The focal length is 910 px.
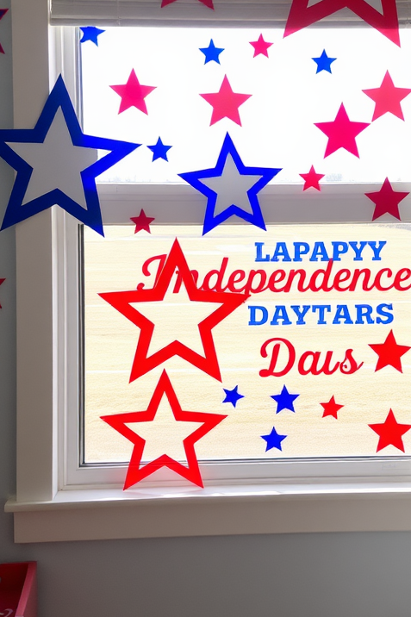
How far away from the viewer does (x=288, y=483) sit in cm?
222

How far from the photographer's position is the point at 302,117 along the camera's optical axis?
2.20 meters

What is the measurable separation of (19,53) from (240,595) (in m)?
1.36

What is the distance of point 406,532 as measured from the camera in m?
2.15

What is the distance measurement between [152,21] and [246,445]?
104 cm

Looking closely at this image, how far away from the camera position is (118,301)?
2.23 m

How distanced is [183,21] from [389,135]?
568 millimetres

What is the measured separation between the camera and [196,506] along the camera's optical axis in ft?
7.03

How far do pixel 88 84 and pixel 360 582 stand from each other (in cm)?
136

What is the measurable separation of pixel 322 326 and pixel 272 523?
1.61ft

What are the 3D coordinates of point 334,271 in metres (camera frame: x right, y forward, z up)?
(0.32, 2.22, 0.09)

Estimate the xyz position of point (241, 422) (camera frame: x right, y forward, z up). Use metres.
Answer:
(0.09, 2.24, -0.28)

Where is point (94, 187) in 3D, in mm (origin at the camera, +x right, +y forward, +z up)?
(-259, 2163, 285)

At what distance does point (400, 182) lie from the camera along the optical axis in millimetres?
2216

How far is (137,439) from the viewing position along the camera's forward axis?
2.23m

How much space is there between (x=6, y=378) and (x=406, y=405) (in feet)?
3.18

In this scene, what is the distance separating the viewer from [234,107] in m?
2.18

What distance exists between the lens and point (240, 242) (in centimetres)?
222
